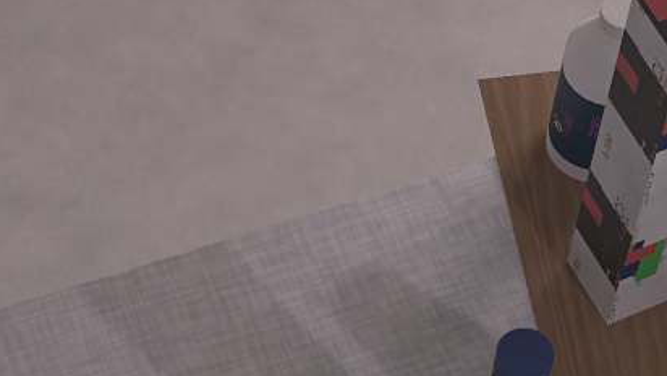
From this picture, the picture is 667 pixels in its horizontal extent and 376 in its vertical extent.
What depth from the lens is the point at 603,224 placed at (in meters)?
1.497

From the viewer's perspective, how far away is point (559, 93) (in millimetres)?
1572

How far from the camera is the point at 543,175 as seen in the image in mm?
1617

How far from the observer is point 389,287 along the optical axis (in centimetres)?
156.4

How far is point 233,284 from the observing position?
1560mm

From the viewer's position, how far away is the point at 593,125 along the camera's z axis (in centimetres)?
156.0

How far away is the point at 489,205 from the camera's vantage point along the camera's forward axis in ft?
5.260
